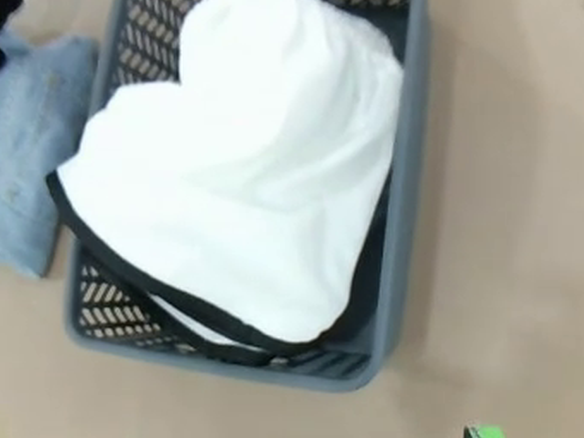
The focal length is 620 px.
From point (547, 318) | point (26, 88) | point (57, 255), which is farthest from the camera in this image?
point (57, 255)

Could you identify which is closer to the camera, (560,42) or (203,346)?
(203,346)

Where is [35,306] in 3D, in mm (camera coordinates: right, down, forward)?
(-252, 81, 573)

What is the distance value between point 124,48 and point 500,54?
28.8 cm

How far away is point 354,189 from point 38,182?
301 millimetres

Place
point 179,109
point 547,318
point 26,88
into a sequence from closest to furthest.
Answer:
point 179,109 → point 547,318 → point 26,88

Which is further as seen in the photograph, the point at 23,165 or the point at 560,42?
the point at 23,165

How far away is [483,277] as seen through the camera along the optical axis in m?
0.447

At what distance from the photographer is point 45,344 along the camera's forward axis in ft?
1.850

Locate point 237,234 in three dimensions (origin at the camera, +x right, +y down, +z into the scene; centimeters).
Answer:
(-3.1, 0.9, 36.0)

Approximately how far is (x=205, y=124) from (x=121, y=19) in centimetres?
14.5

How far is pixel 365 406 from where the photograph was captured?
1.513 ft

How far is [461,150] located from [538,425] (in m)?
0.216

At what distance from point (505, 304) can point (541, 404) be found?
0.260 ft

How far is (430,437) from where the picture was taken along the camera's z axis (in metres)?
0.442

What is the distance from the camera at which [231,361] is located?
15.00 inches

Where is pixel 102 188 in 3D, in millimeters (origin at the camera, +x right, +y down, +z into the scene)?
(-112, -20, 360)

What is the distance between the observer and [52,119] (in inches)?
21.03

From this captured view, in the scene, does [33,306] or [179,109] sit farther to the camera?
[33,306]

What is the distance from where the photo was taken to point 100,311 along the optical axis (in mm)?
437

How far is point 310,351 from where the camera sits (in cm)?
44.4

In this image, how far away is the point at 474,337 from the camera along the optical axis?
443 millimetres

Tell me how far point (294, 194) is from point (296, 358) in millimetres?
113
